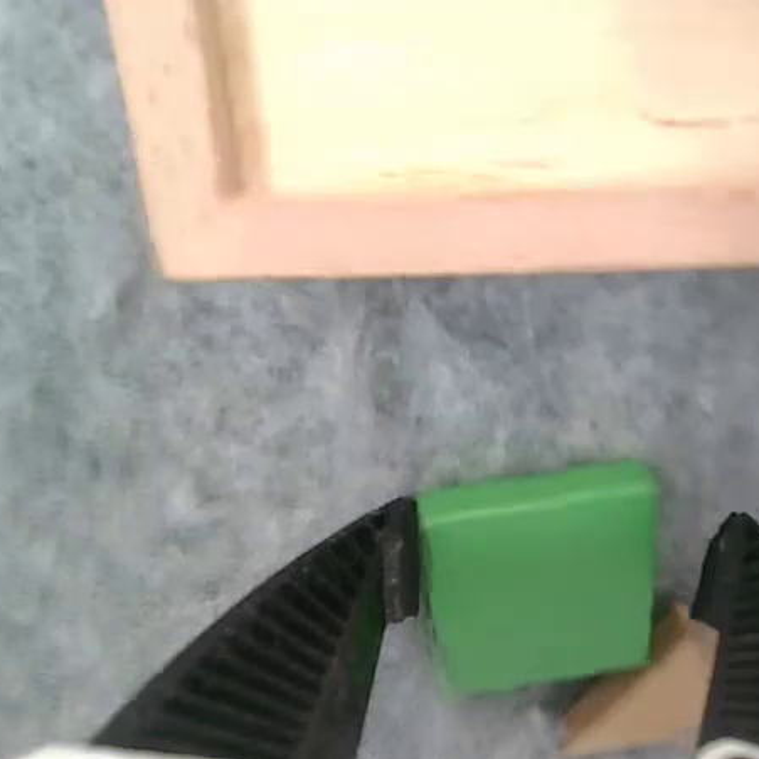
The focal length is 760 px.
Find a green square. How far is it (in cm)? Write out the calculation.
Pixel: (537, 573)
Edge pixels: (427, 597), (654, 560)
Size in pixels = sqrt((654 - 427)^2 + (597 - 560)^2) = 230 px
True size ≈ 3.6 cm
Depth = focal length * true size / size in pixels = 760 * 3.6 / 230 = 11.9 cm
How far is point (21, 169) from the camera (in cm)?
9.8
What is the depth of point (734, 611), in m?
0.099
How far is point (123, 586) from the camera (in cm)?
12.6
